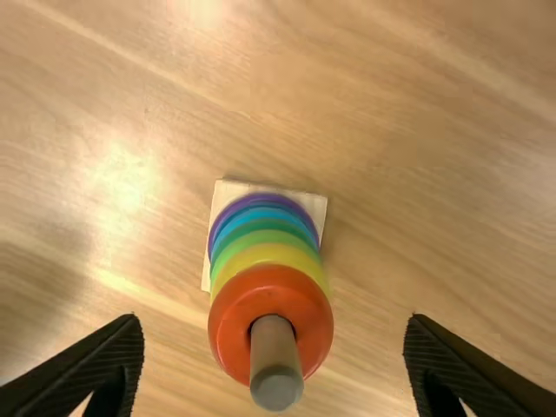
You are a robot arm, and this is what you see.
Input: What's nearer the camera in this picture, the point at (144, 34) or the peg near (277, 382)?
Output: the peg near (277, 382)
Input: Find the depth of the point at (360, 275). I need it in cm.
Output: approximately 27.7 cm
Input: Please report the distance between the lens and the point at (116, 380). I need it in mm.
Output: approximately 83 mm
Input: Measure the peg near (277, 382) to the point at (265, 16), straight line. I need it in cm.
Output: approximately 24.1 cm
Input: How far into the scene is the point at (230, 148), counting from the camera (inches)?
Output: approximately 10.1 in
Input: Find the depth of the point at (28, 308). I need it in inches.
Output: approximately 10.6 in
